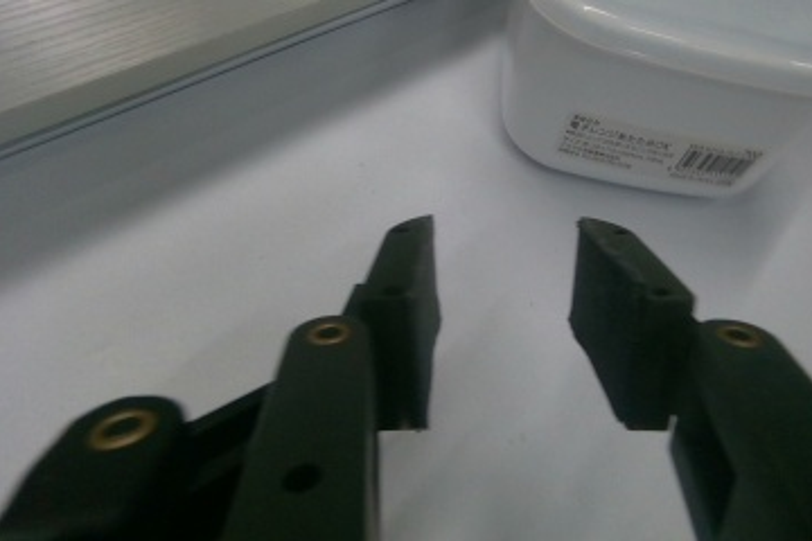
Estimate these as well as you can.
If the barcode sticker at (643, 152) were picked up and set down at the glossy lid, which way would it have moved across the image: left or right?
right

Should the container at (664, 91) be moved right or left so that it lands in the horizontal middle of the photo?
left

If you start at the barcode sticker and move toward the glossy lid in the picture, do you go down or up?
up

